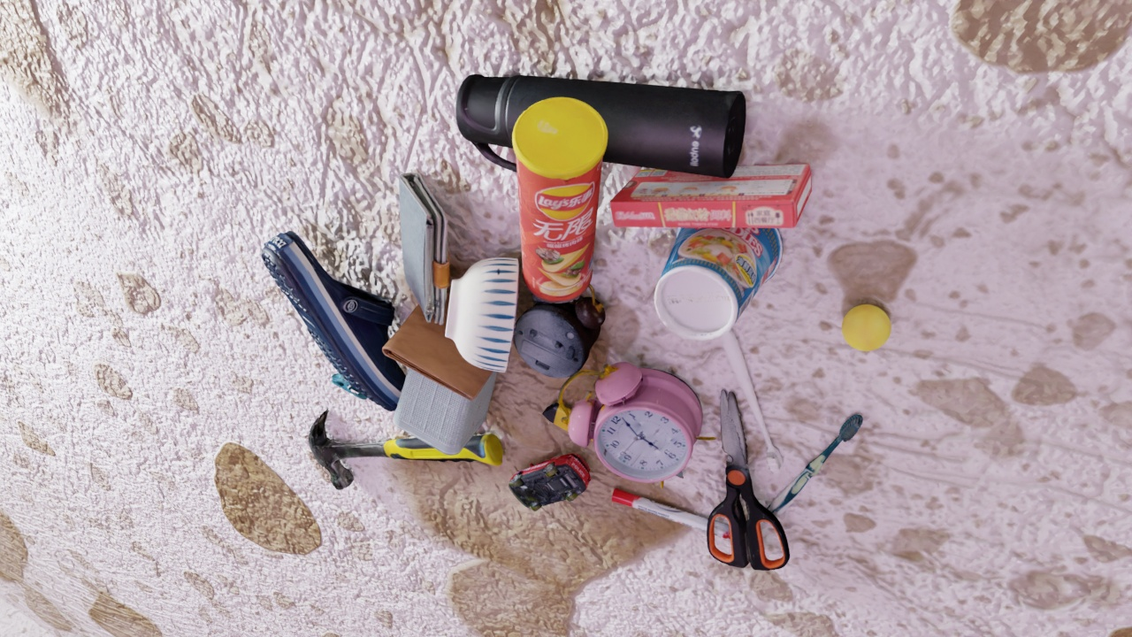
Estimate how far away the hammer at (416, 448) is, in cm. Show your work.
Edges: (307, 437), (501, 462)
True span parallel to the image plane ≈ 26.3 cm
Span in pixels = sqrt((501 - 307)^2 + (462 - 437)^2) = 196 px
Focal length ≈ 810 px
Depth = focal length * true span / span in pixels = 810 * 26.3 / 196 = 108.7 cm
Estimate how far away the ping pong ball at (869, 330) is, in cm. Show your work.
Edges: (841, 327), (891, 327)
True span parallel to the image plane ≈ 4.3 cm
Span in pixels = 891 - 841 = 50 px
Depth = focal length * true span / span in pixels = 810 * 4.3 / 50 = 69.7 cm
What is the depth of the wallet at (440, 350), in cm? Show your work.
Edges: (400, 326), (479, 391)
True span parallel to the image plane ≈ 11.2 cm
Span in pixels = sqrt((479 - 400)^2 + (391 - 326)^2) = 102 px
Depth = focal length * true span / span in pixels = 810 * 11.2 / 102 = 88.9 cm
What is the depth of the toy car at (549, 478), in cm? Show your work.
Edges: (514, 496), (589, 468)
True span parallel to the image plane ≈ 9.6 cm
Span in pixels = sqrt((589 - 514)^2 + (496 - 468)^2) = 80 px
Depth = focal length * true span / span in pixels = 810 * 9.6 / 80 = 97.2 cm
